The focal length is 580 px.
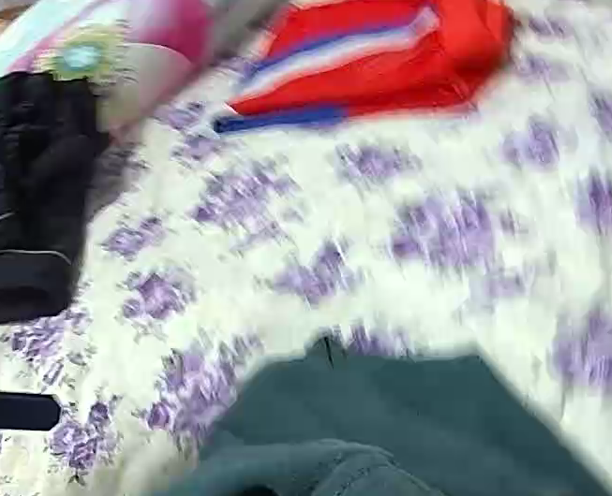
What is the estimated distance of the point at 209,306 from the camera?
13.35 inches

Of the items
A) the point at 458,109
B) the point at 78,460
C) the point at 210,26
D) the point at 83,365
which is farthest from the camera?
the point at 210,26

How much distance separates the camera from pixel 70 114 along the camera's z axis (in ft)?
1.463

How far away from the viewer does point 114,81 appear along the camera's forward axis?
0.496 metres

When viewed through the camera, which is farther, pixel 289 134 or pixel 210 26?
pixel 210 26

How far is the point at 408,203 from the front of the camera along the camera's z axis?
348 mm

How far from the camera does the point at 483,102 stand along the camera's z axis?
0.405 meters

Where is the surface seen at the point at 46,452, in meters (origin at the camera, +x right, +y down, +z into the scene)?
(-0.157, 0.115, 0.305)

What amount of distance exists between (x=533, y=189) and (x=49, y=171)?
0.348m

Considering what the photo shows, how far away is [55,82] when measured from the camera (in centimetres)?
44.6

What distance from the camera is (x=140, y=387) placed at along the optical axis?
1.046ft

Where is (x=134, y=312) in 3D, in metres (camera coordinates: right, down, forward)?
(-0.111, 0.039, 0.363)

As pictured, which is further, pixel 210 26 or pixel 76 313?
pixel 210 26

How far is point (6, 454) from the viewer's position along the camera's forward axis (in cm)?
31.4

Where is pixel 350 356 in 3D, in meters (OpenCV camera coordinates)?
(0.021, 0.051, 0.268)

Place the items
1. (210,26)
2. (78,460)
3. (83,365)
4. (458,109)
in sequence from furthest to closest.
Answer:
(210,26), (458,109), (83,365), (78,460)

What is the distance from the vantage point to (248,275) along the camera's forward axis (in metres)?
0.348

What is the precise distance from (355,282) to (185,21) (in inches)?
14.59

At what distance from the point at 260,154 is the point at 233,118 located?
0.064m

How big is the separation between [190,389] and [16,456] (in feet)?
0.419

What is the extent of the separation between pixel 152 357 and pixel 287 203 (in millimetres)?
135

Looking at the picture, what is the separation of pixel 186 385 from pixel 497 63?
1.095 ft

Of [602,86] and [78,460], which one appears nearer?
[78,460]
